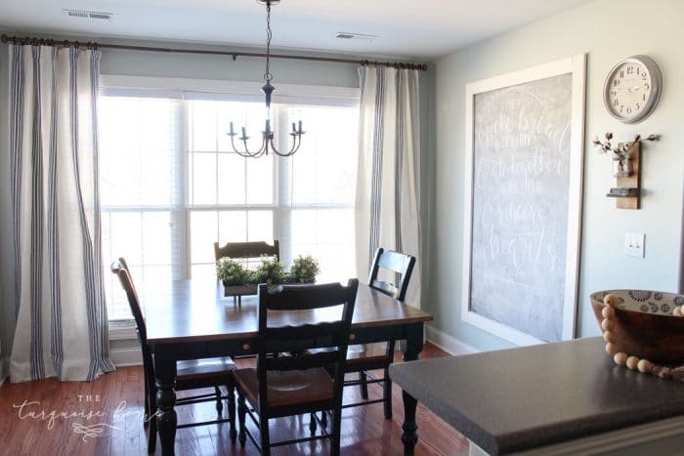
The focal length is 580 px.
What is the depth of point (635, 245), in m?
2.971
